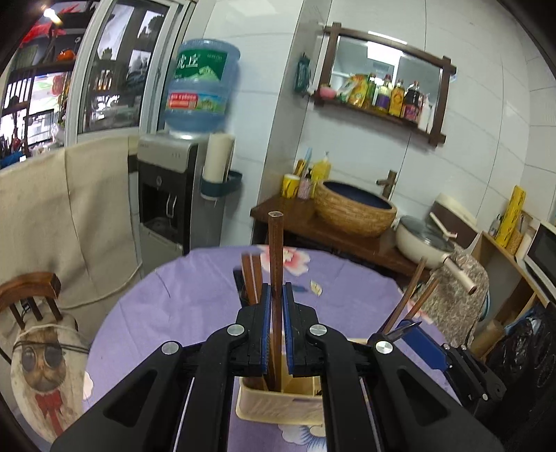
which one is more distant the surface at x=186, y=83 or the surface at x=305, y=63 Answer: surface at x=305, y=63
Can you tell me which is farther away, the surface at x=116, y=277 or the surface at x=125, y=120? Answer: surface at x=116, y=277
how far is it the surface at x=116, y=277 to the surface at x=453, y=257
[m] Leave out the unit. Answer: 1.503
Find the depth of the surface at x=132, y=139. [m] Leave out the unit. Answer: 0.679
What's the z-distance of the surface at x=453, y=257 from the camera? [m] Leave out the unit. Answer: 0.627
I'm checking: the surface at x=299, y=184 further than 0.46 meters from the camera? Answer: yes
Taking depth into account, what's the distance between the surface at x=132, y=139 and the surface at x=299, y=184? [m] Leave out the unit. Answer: 0.835
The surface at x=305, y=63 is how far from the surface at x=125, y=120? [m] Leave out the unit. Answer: 0.828
